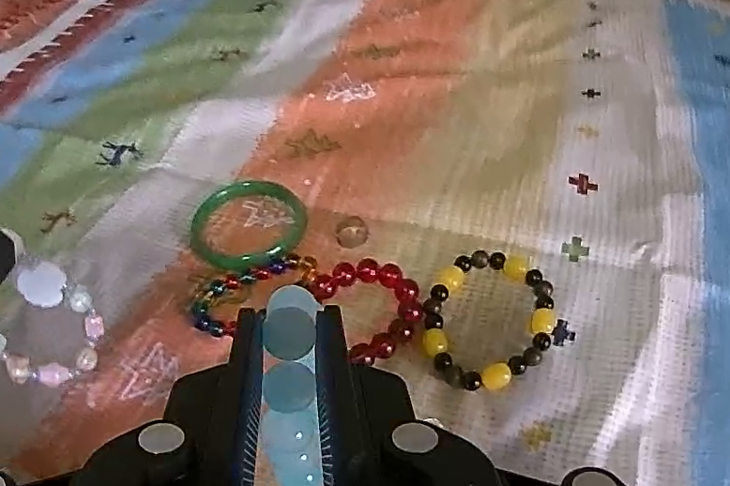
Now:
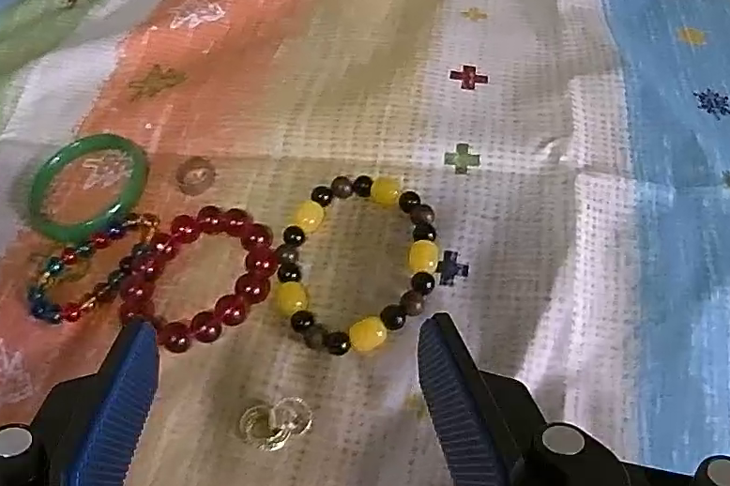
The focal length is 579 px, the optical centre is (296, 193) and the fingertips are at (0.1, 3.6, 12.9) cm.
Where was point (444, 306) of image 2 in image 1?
[556, 362]
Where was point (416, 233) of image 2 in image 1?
[537, 303]
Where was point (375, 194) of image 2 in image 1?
[506, 268]
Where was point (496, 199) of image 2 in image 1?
[600, 284]
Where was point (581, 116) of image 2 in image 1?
[668, 227]
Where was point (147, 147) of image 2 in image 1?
[306, 201]
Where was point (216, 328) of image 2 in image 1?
[370, 359]
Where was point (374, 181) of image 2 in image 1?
[506, 258]
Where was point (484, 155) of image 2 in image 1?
[593, 248]
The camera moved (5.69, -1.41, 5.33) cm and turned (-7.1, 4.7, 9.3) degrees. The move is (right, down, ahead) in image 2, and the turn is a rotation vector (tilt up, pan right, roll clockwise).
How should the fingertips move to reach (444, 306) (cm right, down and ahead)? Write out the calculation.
In image 1: (556, 362)
Lens distortion: too large to triangulate
Depth by eye ≈ 22.0 cm
Right of the camera ≈ 5.8 cm
Down from the camera ≈ 4.5 cm
From the fingertips = (right, down, depth) − fingertips = (5.8, 4.5, 22.0) − (0.1, 3.6, 12.9) = (5.7, 0.9, 9.1) cm
Would the fingertips close on that exact spot? no
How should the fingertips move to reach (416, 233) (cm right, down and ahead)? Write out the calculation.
In image 1: (537, 303)
Lens distortion: too large to triangulate
Depth by eye ≈ 23.6 cm
Right of the camera = (x − centre x) × depth / focal length = (416 − 296) × 23.6 / 579 = 4.9 cm
Down from the camera = (y − centre y) × depth / focal length = (233 − 193) × 23.6 / 579 = 1.6 cm
From the fingertips = (right, down, depth) − fingertips = (4.9, 1.6, 23.6) − (0.1, 3.6, 12.9) = (4.8, -2.0, 10.7) cm
Would the fingertips close on that exact spot? no
